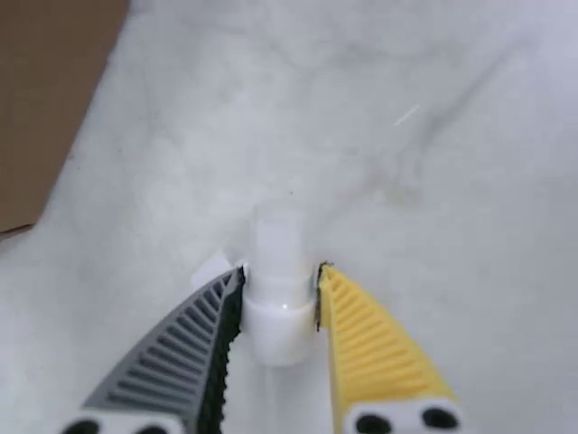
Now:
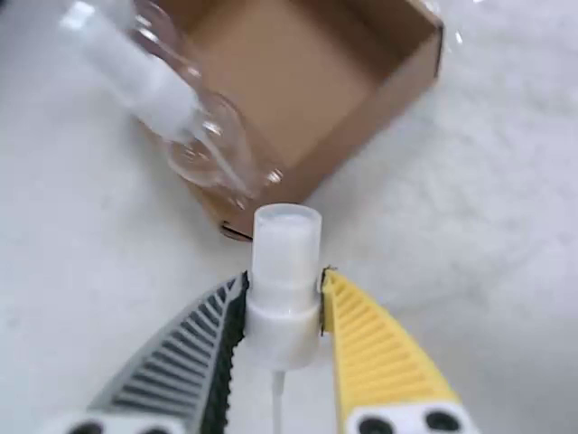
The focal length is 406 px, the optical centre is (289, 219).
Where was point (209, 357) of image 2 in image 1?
on the gripper
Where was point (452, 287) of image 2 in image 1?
[382, 218]
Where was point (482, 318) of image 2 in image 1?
[433, 249]
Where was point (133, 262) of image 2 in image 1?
out of view
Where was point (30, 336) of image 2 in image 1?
out of view
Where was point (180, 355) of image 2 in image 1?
on the gripper
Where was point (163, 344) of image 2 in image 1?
on the gripper
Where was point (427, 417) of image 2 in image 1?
on the gripper
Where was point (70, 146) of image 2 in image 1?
out of view
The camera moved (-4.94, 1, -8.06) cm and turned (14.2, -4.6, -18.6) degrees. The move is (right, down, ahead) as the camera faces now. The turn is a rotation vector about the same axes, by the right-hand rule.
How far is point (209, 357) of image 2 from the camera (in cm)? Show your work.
In image 1: it moves with the camera, so can't triangulate
Depth by eye ~ 9.4 cm
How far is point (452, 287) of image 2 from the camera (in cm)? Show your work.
In image 1: (382, 218)
Lens distortion: small
Without the rotation = (382, 218) rotated by (-14.2, 4.6, 18.6) degrees = (399, 358)
Disparity in y = 358 - 287 = 71 px
Pixels from centre = 358 - 219 = 139 px
Depth = (focal length * move down - pixels from centre * move ahead) / disparity = (406 * 1 - 139 * (-8.06)) / 71 = (406 - (-1120.34)) / 71 = 1526.34 / 71 = 21.5 cm
